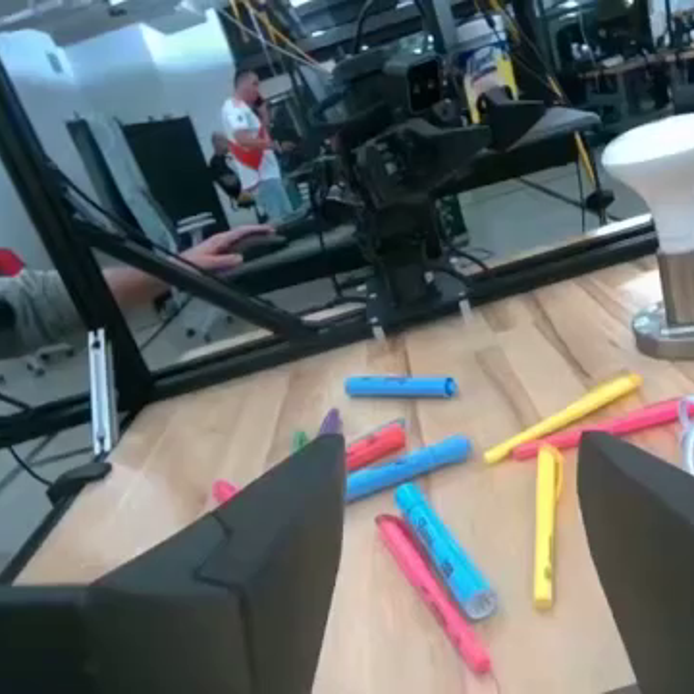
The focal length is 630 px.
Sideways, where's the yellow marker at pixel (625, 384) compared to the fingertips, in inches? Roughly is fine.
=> right: 6 inches
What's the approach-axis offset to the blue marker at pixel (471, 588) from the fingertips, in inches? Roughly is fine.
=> 6 inches
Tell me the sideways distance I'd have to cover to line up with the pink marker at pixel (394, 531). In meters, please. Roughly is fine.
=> left: 0.02 meters
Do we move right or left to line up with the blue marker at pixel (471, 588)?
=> right
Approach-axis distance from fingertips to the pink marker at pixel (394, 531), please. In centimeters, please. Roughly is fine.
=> 22 centimeters
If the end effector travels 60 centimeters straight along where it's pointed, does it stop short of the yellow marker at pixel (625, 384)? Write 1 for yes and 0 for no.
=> 0
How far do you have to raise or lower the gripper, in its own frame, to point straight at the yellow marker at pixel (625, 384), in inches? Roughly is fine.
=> down: 5 inches
